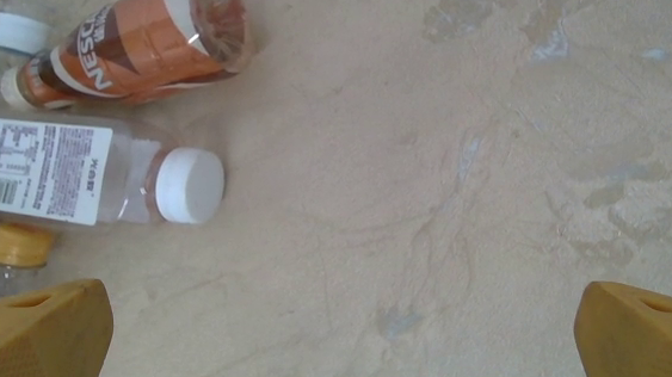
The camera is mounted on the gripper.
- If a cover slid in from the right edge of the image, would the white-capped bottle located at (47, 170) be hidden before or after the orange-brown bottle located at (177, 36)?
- After.
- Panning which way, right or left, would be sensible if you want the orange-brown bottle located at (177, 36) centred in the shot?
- Left.
